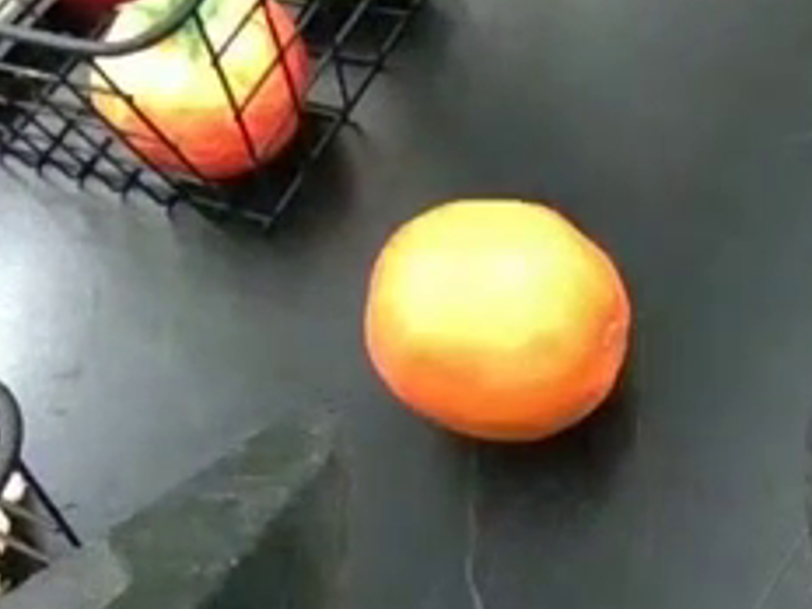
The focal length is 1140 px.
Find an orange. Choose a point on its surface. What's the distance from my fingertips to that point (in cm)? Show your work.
Where the fingertips would meet: at (584, 443), depth ~ 11.0 cm
Orange: at (502, 320), depth ~ 30.8 cm
Forward = object depth - fingertip depth = 30.8 - 11.0 = 19.8 cm
Right of the fingertips ~ -0.4 cm
Down from the fingertips ~ 0.1 cm
Distance = sqrt(forward**2 + right**2 + down**2) = sqrt(19.8**2 + (-0.4)**2 + 0.1**2) = 19.8 cm
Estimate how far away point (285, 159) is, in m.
0.45
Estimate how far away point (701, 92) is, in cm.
42.1
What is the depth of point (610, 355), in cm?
32.5
